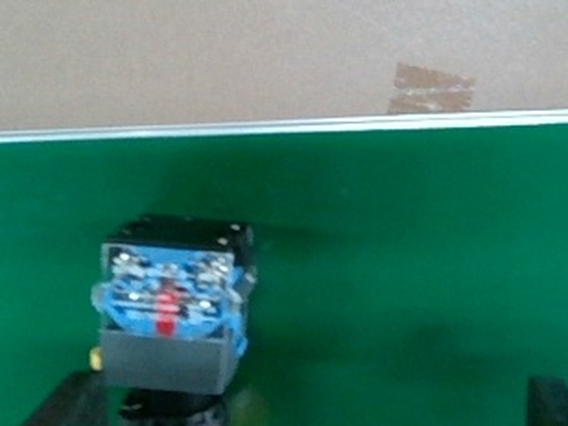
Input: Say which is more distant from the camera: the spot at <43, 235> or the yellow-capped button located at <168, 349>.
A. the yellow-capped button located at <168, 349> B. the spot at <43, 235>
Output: B
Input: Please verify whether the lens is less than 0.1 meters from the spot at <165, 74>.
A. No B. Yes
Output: A
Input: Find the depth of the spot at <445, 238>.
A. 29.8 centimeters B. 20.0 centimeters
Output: B
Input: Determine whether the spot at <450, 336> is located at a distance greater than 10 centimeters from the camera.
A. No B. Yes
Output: B
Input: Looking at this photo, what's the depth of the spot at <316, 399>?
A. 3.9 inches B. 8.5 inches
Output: B
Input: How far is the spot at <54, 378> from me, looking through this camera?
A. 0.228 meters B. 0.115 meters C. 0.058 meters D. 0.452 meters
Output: A
